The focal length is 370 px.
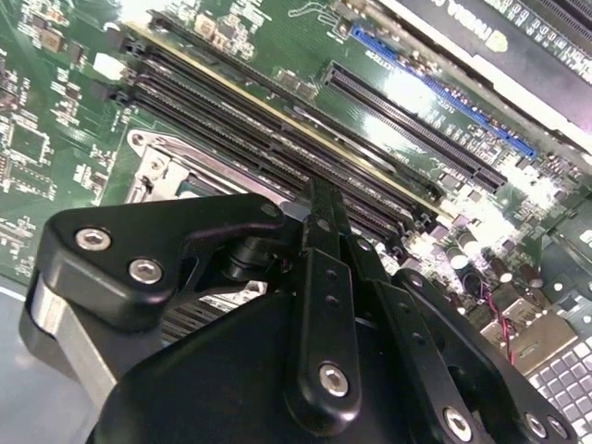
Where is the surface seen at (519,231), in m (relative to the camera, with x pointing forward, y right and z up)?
(0.180, 0.111, -0.006)

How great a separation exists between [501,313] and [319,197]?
4.64 inches

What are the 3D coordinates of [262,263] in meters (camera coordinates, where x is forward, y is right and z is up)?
(0.109, -0.010, -0.013)

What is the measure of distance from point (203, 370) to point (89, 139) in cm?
14.7

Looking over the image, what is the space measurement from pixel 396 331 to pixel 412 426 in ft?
0.068

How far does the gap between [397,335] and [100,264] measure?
0.208 feet

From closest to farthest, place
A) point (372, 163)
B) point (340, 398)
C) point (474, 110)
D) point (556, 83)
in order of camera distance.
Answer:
point (340, 398) → point (556, 83) → point (474, 110) → point (372, 163)

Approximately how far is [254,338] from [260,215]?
0.042 meters

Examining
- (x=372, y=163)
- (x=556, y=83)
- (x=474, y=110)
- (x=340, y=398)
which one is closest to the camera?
(x=340, y=398)

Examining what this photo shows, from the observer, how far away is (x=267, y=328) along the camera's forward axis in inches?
3.02

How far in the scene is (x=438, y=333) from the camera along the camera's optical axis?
0.103 m

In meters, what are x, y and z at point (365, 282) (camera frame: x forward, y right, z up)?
(0.103, 0.020, -0.018)

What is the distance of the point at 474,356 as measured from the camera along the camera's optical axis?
0.313 ft

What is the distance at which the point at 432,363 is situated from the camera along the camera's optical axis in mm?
78

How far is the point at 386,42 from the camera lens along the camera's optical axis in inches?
5.27

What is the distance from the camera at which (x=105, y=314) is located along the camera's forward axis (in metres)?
0.067

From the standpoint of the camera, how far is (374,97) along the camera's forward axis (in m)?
0.144

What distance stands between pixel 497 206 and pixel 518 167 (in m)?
0.020

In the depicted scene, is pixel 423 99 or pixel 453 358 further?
pixel 423 99

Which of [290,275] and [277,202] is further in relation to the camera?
[277,202]

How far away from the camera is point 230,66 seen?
0.147 metres

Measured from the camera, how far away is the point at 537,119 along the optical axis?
8.6 cm

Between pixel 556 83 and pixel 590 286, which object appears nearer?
pixel 556 83
